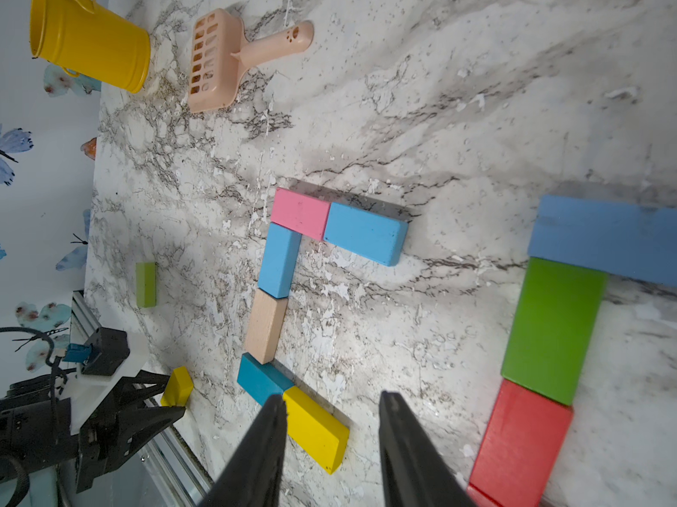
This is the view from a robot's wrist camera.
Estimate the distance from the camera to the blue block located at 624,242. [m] 0.123 meters
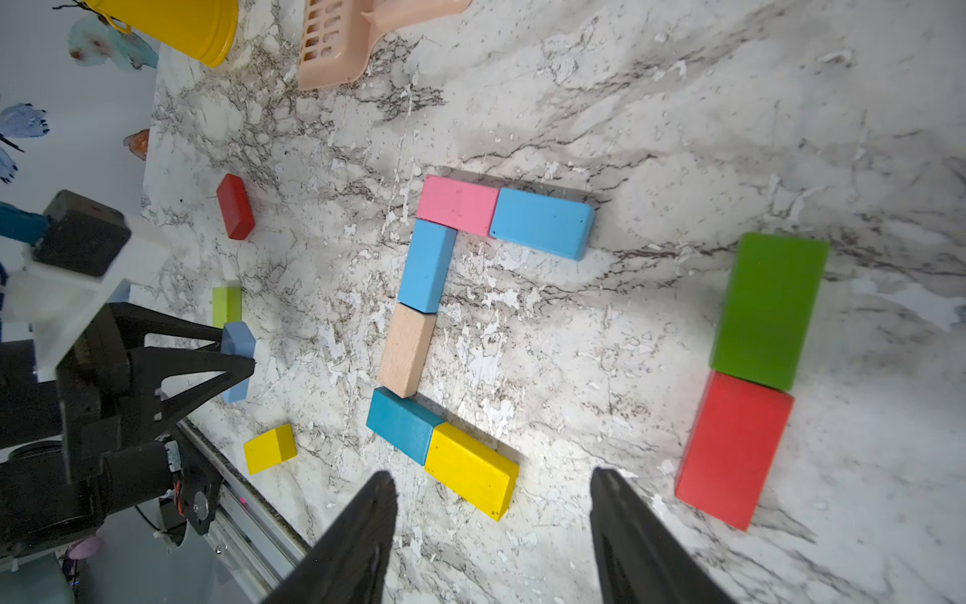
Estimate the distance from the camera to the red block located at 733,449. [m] 0.151 meters
